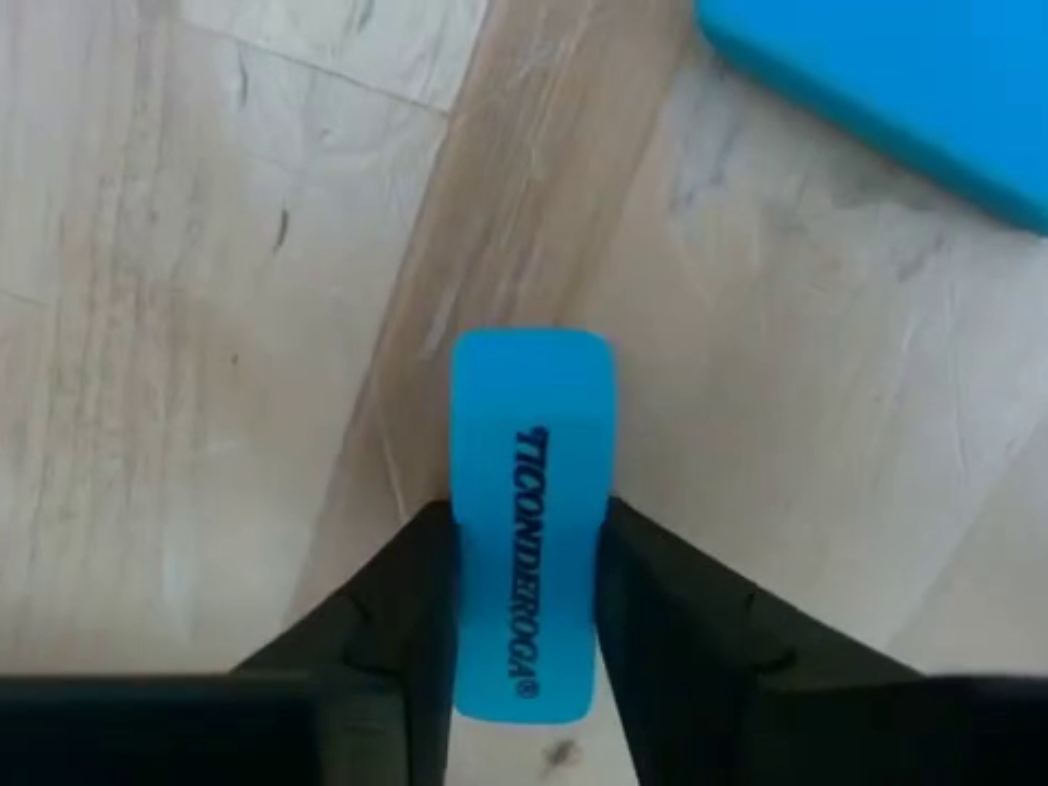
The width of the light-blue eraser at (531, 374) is 0.7 in.
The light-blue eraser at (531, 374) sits 3.4 in from the camera.
